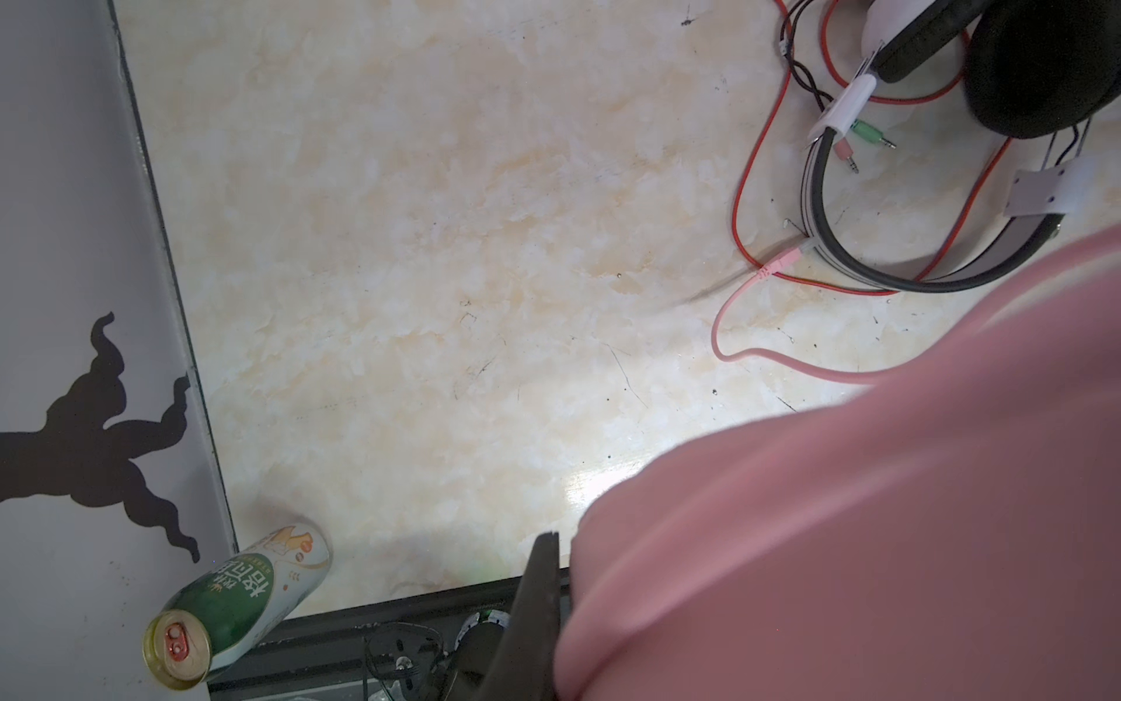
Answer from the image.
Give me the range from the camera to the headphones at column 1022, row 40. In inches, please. Approximately 10.4in.
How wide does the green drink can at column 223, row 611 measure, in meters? Approximately 0.061m.
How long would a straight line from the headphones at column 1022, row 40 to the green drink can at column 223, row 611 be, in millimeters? Approximately 672mm.
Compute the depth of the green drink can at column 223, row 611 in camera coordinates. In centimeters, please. Approximately 28.4cm.
